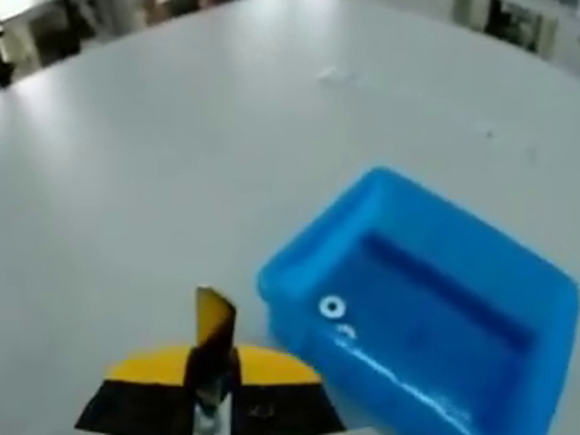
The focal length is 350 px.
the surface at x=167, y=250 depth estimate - 9.7 in.
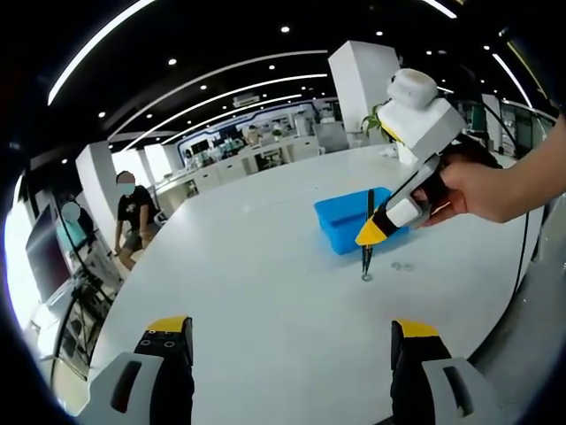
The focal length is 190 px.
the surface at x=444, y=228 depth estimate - 11.3 in.
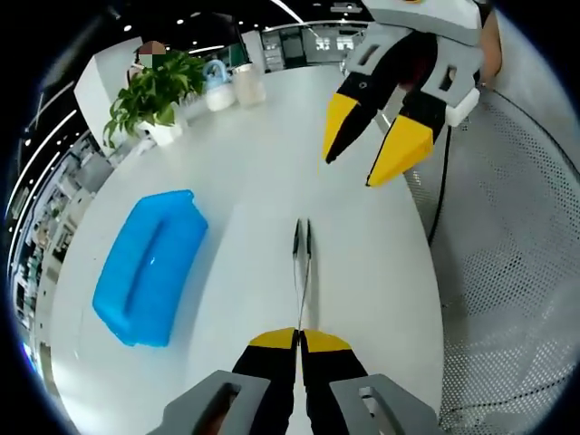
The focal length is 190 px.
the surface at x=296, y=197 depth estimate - 8.5 in.
